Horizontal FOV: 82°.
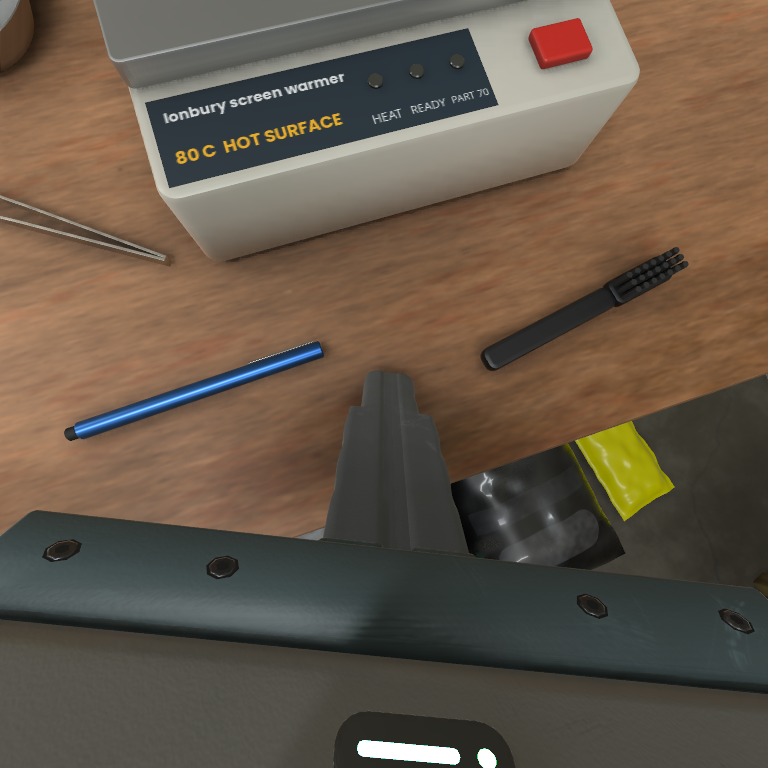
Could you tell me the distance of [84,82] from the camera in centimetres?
22.9

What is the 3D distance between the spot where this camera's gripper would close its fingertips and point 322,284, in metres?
0.065

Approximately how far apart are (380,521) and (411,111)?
0.508 ft

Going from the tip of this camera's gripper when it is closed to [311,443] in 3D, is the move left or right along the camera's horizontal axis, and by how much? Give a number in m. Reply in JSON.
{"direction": "left", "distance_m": 0.036}

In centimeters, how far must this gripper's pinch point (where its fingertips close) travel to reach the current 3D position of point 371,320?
4.0

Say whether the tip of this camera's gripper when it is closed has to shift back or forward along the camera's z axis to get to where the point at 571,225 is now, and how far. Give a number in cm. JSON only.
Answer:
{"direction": "forward", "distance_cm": 2.7}

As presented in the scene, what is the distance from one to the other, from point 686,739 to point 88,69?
33.2 centimetres

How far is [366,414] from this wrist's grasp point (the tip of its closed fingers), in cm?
5.4

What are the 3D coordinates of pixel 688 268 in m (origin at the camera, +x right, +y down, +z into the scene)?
(0.162, -0.062, 0.235)

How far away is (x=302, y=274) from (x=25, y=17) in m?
0.186

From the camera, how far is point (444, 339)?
0.725 ft

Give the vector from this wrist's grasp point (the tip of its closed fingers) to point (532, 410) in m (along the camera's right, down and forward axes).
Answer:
(0.072, 0.007, 0.010)

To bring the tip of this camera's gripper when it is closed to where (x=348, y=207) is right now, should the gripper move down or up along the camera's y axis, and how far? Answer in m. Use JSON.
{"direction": "up", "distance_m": 0.086}

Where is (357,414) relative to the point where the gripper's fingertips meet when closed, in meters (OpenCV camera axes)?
(-0.010, 0.005, -0.055)

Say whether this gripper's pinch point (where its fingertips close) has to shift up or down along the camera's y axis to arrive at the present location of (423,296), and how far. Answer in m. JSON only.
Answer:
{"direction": "up", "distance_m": 0.050}

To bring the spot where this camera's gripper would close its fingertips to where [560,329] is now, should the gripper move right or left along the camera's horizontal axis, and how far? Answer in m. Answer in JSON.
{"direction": "right", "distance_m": 0.086}

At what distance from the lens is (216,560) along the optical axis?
0.225 ft

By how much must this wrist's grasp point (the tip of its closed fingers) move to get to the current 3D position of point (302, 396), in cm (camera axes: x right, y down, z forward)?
(-4.0, 0.0, 0.4)

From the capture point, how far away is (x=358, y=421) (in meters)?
0.148

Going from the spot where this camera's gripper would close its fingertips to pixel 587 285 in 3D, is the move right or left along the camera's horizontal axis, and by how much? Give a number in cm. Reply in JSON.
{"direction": "right", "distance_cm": 10.5}
